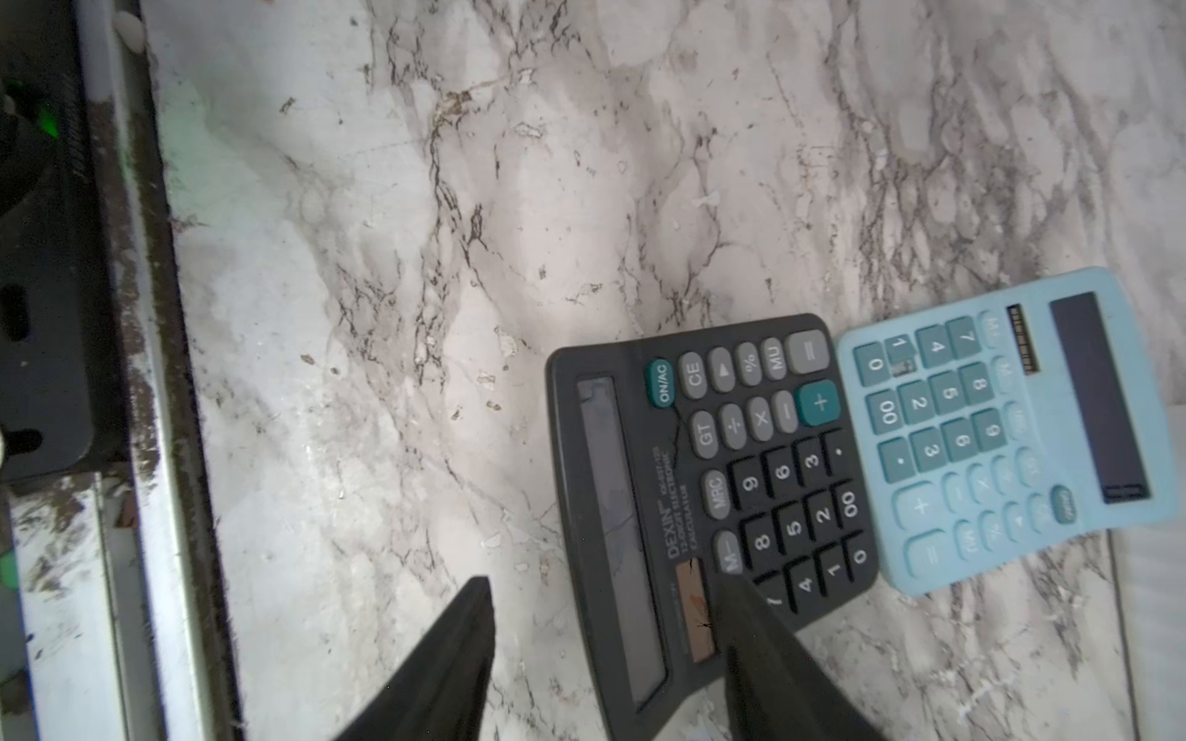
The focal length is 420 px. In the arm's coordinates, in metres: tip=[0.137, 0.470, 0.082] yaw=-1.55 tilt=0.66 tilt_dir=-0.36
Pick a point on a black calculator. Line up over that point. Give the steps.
Black calculator: at (710, 482)
Spot straight below the gripper: (574, 570)
Error right in the picture: about 0.056 m
Error up in the picture: about 0.020 m
Picture right, in the arm's axes = (cos(yaw), sin(yaw)) = (cos(-1.55), sin(-1.55)) = (0.021, -1.000)
Picture up, in the arm's axes = (-sin(yaw), cos(yaw)) = (1.000, 0.021)
Move = error right * picture right + error up * picture up = 0.056 * (0.021, -1.000) + 0.020 * (1.000, 0.021) = (0.021, -0.056) m
Goal = tip + move = (0.137, 0.470) + (0.021, -0.056) = (0.158, 0.414) m
Length of the move = sqrt(0.021^2 + (-0.056)^2) = 0.060 m
Lined up before moving (within 0.02 m)? 0.060 >= 0.02, so no
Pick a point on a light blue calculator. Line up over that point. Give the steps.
Light blue calculator: at (1010, 428)
Spot straight below the gripper: (574, 570)
Error right in the picture: about 0.217 m
Error up in the picture: about 0.039 m
Picture right, in the arm's axes = (cos(yaw), sin(yaw)) = (cos(-1.55), sin(-1.55)) = (0.021, -1.000)
Picture up, in the arm's axes = (-sin(yaw), cos(yaw)) = (1.000, 0.021)
Move = error right * picture right + error up * picture up = 0.217 * (0.021, -1.000) + 0.039 * (1.000, 0.021) = (0.044, -0.216) m
Goal = tip + move = (0.137, 0.470) + (0.044, -0.216) = (0.181, 0.254) m
Length of the move = sqrt(0.044^2 + (-0.216)^2) = 0.220 m
Lined up before moving (within 0.02 m)? 0.220 >= 0.02, so no
